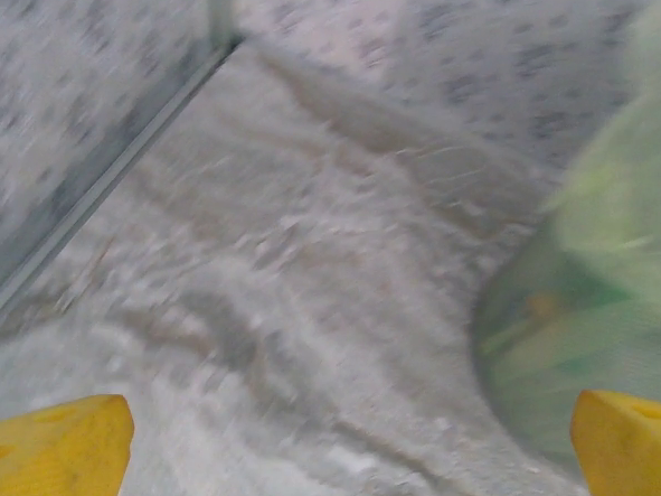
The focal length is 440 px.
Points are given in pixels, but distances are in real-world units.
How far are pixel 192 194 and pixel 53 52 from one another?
0.158m

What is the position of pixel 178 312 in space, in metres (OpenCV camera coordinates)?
(-0.128, 0.055, 0.373)

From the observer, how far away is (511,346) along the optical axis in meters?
0.329

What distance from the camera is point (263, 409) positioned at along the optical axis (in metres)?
0.345

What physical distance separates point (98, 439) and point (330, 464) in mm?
283

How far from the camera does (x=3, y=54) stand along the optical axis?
322 mm

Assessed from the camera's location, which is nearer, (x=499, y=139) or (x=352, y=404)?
(x=352, y=404)

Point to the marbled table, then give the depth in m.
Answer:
(315, 263), 0.417 m

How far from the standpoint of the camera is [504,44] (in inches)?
18.48

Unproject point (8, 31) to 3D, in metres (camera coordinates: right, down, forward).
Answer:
(-0.230, -0.154, 0.319)

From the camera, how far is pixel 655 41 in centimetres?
18.5

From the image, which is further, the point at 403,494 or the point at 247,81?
the point at 247,81

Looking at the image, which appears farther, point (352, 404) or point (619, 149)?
point (352, 404)

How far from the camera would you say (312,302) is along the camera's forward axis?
15.59 inches

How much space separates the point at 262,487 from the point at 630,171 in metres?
0.306

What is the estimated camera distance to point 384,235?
0.445m

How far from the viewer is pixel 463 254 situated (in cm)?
44.9

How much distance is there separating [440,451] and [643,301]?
0.206m
